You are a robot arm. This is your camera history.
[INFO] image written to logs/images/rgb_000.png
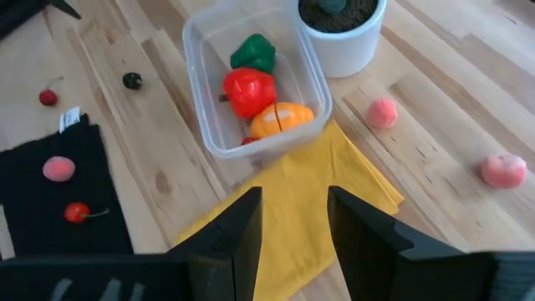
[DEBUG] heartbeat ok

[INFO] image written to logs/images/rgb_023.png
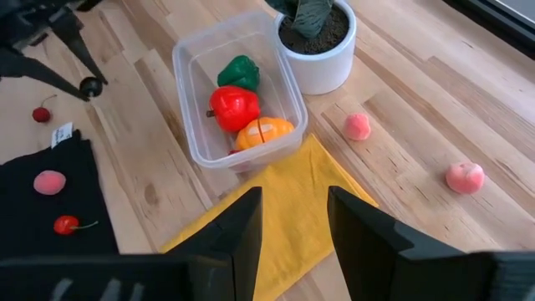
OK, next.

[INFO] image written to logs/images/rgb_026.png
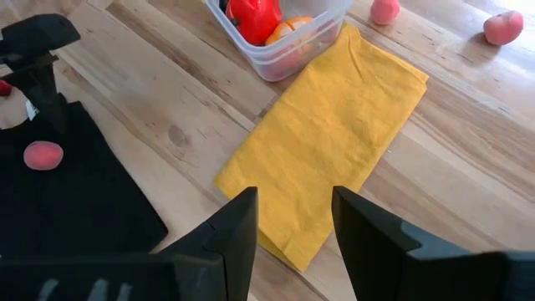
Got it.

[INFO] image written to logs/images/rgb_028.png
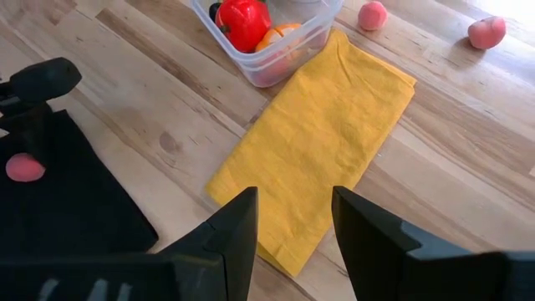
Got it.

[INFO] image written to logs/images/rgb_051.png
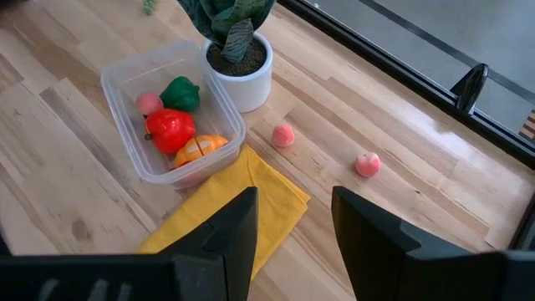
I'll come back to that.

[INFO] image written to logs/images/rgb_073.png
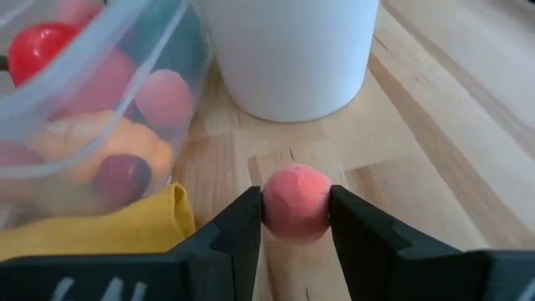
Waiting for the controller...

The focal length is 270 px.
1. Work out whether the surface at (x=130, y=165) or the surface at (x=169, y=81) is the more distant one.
the surface at (x=169, y=81)
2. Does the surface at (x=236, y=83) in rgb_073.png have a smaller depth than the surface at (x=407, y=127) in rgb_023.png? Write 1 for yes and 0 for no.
1
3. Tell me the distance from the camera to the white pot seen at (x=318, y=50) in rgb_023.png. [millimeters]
~298mm
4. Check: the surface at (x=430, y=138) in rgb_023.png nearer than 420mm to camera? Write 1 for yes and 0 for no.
1
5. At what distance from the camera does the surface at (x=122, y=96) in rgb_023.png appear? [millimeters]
~426mm
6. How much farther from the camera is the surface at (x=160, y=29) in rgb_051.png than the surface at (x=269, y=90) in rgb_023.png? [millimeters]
95mm
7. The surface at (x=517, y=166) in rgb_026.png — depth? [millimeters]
~264mm
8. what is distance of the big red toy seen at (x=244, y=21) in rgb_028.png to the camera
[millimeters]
~286mm
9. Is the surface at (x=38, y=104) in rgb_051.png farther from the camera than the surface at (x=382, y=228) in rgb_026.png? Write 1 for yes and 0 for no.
1
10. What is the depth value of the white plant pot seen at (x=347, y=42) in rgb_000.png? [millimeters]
~266mm
